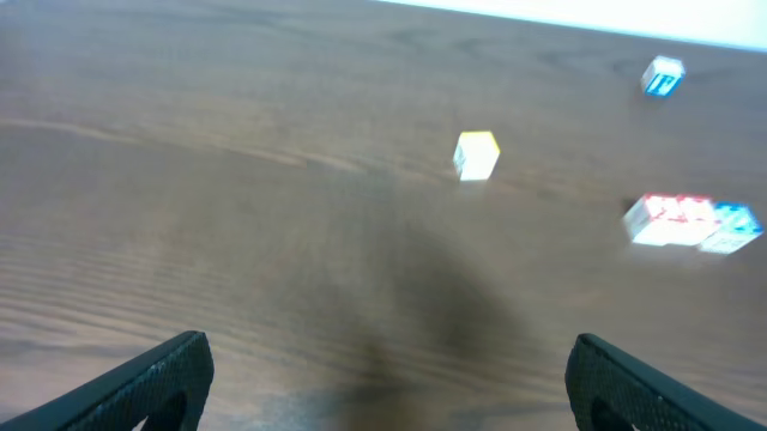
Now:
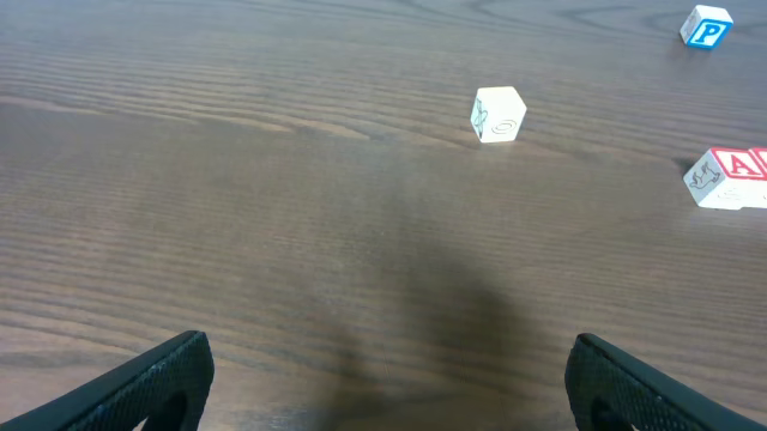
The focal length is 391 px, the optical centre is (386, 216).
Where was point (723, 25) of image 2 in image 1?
[676, 77]
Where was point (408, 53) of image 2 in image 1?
[403, 92]
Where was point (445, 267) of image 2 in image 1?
[426, 286]
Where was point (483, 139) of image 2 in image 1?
[462, 177]
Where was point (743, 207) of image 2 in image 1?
[667, 244]
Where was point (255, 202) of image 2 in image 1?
[274, 227]
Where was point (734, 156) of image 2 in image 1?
[664, 200]
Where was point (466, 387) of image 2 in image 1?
[438, 381]
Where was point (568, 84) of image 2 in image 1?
[540, 127]
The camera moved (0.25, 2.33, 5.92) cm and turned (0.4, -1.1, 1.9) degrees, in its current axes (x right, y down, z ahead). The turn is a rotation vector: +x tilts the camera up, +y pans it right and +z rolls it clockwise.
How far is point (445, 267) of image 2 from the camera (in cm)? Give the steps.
Same point in image 1: (426, 286)
Lens distortion: small
Corrected for the turn = (426, 286) rotated by (-0.4, 1.1, -1.9) degrees = (436, 287)
Shift in y = 287 - 267 = 20 px
Pixels from centre = 287 - 216 = 71 px
Depth = (focal length * move down - pixels from centre * move ahead) / shift = (391 * 2.33 - 71 * 5.92) / 20 = (911.03 - 420.32) / 20 = 490.71 / 20 = 24.5 cm
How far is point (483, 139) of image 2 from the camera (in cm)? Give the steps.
Same point in image 1: (462, 177)
Lens distortion: small
Corrected for the turn = (462, 177) rotated by (-0.4, 1.1, -1.9) degrees = (468, 177)
Shift in y = 177 - 139 = 38 px
Pixels from centre = 177 - 216 = -39 px
Depth = (focal length * move down - pixels from centre * move ahead) / shift = (391 * 2.33 - (-39) * 5.92) / 38 = (911.03 - (-230.88)) / 38 = 1141.91 / 38 = 30.1 cm
